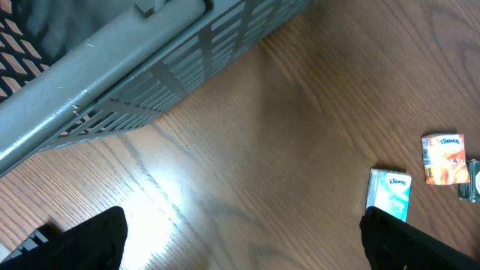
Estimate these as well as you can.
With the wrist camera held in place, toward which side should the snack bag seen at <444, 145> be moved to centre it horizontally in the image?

left

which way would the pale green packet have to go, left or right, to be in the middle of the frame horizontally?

left

